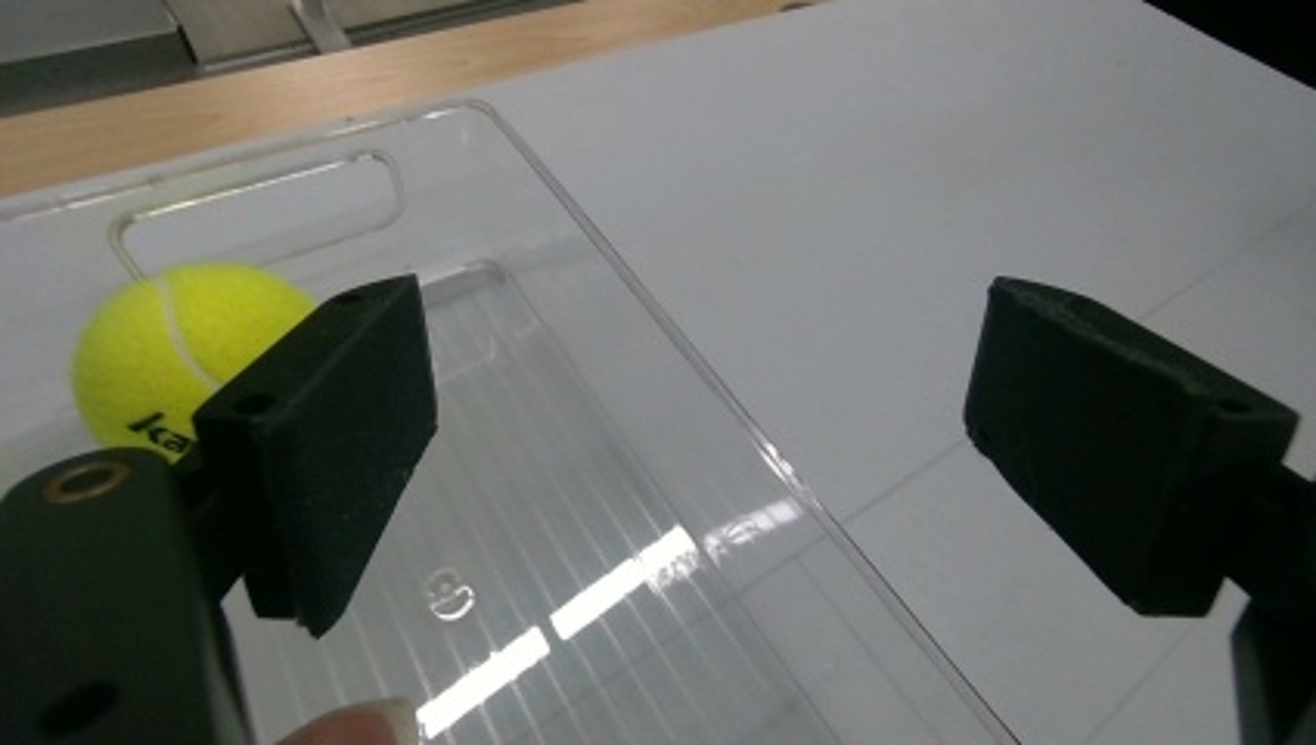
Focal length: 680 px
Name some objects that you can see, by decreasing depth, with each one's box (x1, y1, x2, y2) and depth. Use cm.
1. clear plastic tray: [0, 102, 1012, 745]; 21.8 cm
2. yellow tennis ball: [71, 264, 313, 459]; 16.9 cm

